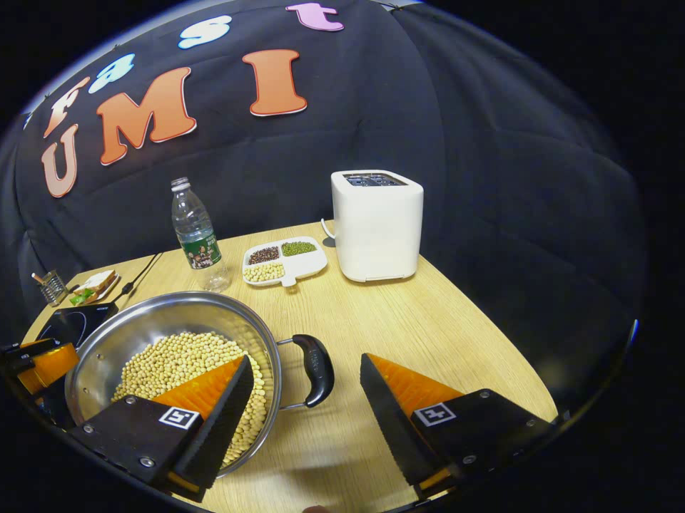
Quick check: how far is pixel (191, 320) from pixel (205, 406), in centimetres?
20.6 cm

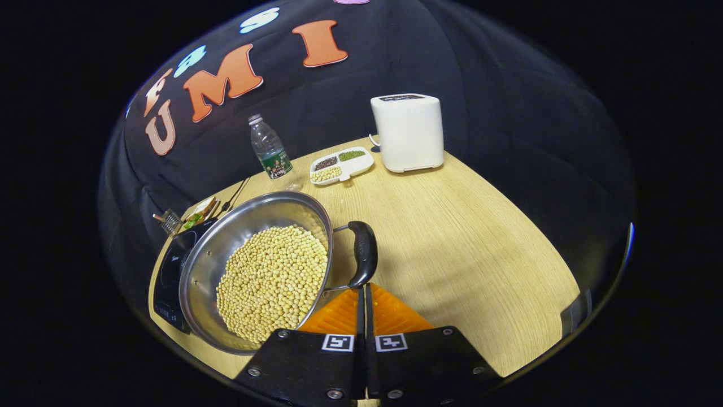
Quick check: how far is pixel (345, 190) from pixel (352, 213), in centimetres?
7.9 cm

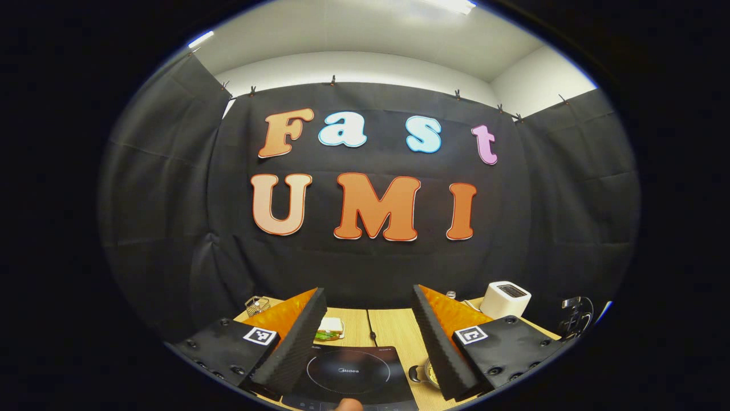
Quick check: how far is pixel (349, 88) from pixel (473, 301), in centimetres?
145.3 cm

